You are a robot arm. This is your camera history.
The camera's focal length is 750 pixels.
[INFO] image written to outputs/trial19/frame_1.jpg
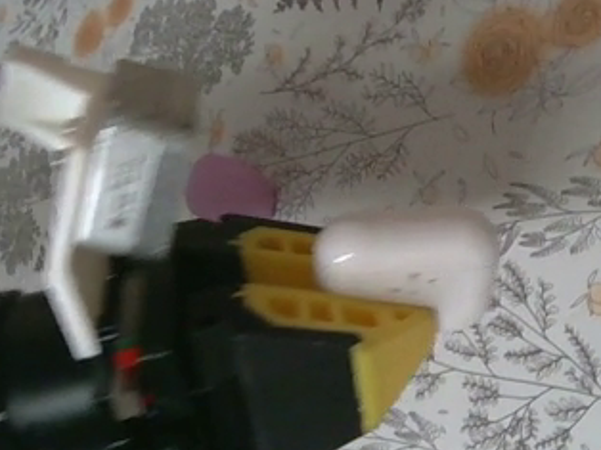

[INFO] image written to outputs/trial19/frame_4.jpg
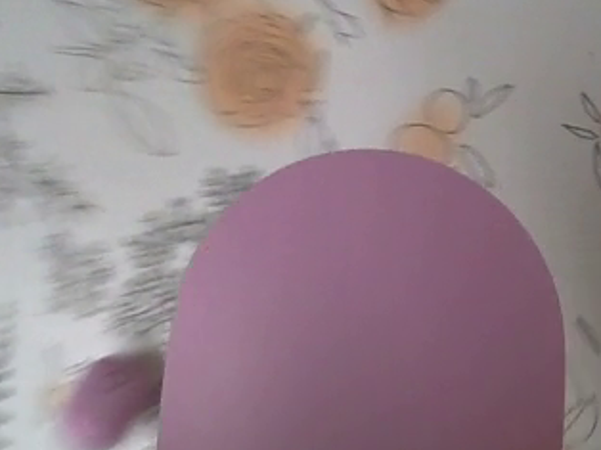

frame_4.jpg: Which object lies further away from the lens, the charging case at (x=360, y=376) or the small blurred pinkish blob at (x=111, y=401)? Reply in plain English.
The small blurred pinkish blob, I'd say.
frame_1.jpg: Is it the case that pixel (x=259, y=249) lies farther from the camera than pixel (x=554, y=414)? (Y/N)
N.
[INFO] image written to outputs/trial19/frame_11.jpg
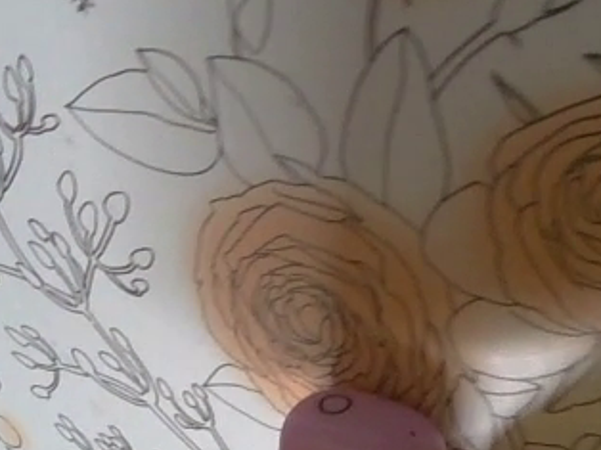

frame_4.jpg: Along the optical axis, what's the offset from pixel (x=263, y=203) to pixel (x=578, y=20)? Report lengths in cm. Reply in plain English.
By about 8.2 centimeters.
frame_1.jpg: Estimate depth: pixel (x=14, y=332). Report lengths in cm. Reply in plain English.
Pixel (x=14, y=332) sits about 21.9 centimeters away.
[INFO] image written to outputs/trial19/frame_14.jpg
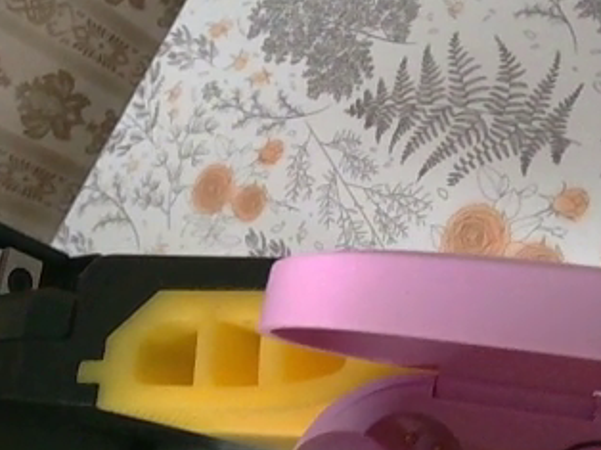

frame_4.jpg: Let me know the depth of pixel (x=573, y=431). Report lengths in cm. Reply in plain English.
The depth is 15.0 centimeters.
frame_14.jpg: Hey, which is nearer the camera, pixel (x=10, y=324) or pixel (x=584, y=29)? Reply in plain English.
pixel (x=10, y=324)
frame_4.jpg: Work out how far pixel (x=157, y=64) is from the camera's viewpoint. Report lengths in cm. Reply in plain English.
Roughly 18.1 centimeters from the viewpoint.
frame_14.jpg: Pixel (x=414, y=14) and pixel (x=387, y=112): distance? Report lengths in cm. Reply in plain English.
7.3 centimeters or so.
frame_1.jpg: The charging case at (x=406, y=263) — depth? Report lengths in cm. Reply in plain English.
22.4 centimeters.
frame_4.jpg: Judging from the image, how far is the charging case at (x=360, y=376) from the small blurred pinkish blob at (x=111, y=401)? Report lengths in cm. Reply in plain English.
Somewhere around 10.7 centimeters.
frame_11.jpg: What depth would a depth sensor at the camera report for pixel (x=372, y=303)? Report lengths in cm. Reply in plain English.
Approximately 9.1 centimeters.
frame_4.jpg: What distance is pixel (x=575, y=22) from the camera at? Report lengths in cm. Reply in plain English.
15.6 centimeters or so.
